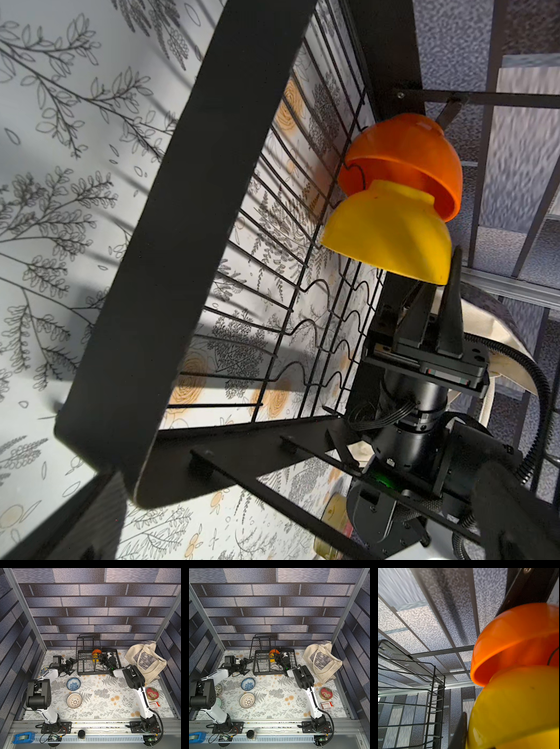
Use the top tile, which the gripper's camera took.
Operator: Along the gripper's pointing direction, how far is the fingertip plane from the dish rack at (167,237)? I need it in cm.
Robot: about 6.8 centimeters
Operator: How much should the claw move across and up or down to aim at the dish rack at (167,237)? I need it in cm.
Robot: left by 5.0 centimeters, up by 3.8 centimeters
